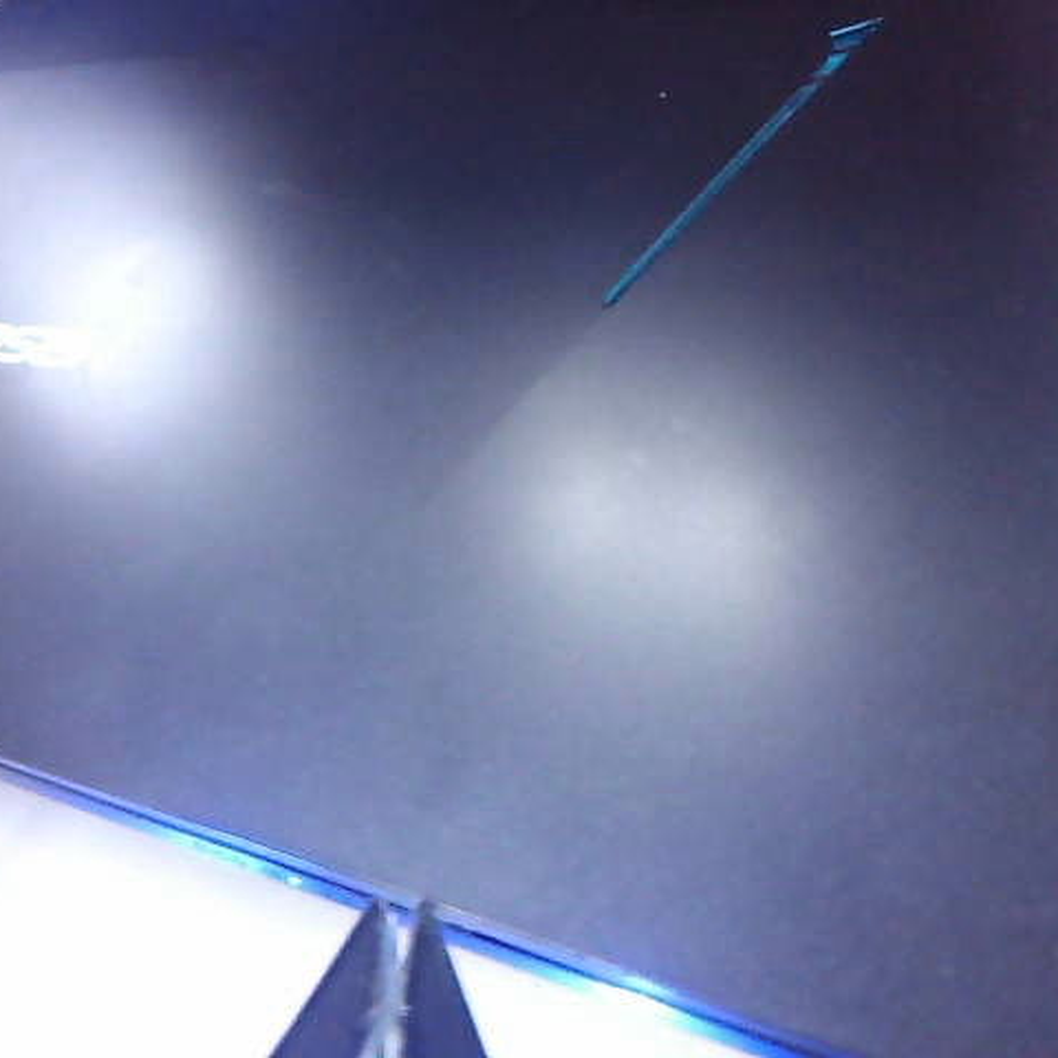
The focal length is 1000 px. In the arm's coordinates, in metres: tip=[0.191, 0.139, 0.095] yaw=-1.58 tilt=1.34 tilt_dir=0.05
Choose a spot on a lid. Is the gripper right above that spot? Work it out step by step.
Lid: pixel (545, 488)
Spot straight below the gripper: (411, 935)
Offset right in the picture ≈ 0.014 m
Offset up in the picture ≈ 0.057 m
Picture right, in the arm's axes = (cos(yaw), sin(yaw)) = (cos(-1.58), sin(-1.58)) = (-0.009, -1.000)
Picture up, in the arm's axes = (-sin(yaw), cos(yaw)) = (1.000, -0.009)
Move = offset right · picture right + offset up · picture up = 0.014 · (-0.009, -1.000) + 0.057 · (1.000, -0.009) = (0.057, -0.015) m
New position = tip + move = (0.191, 0.139) + (0.057, -0.015) = (0.248, 0.124) m
Length of the move = √(0.057² + (-0.015)²) = 0.059 m
Lined up (within 0.02 m)? 0.059 ≥ 0.02, so no
